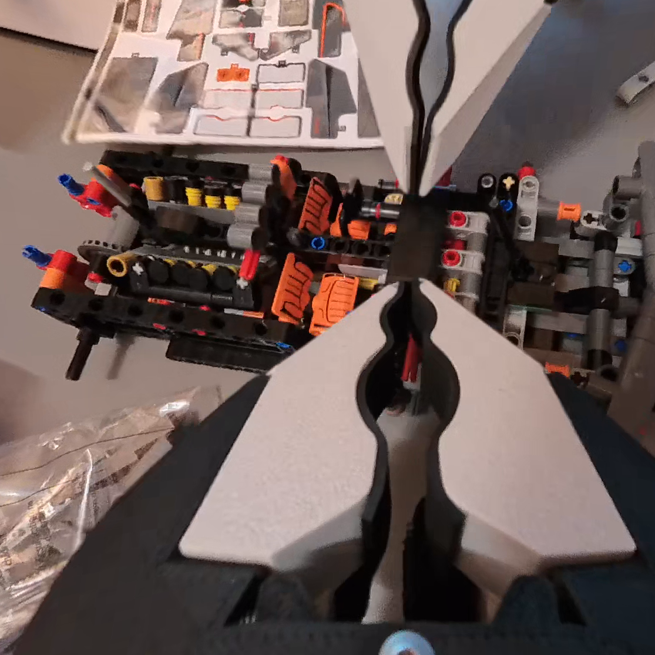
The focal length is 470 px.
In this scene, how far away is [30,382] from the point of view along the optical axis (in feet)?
0.73

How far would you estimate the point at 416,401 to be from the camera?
0.560 ft

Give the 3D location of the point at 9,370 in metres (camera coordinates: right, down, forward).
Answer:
(-0.128, 0.018, 0.226)

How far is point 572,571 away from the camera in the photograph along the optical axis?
0.06 metres

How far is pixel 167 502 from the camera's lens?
75 mm

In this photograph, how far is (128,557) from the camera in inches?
2.70

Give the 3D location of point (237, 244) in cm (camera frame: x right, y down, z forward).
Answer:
(-2.5, -2.6, 15.3)

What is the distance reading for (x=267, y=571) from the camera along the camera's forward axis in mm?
64

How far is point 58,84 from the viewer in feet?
0.91

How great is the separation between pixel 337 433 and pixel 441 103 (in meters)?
0.11

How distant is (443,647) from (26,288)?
24.2 cm

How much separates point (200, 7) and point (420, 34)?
0.19 meters

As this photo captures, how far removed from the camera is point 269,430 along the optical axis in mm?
85

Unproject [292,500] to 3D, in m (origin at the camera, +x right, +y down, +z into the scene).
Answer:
(-0.004, 0.026, 0.072)

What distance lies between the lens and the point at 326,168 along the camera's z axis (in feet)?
0.74
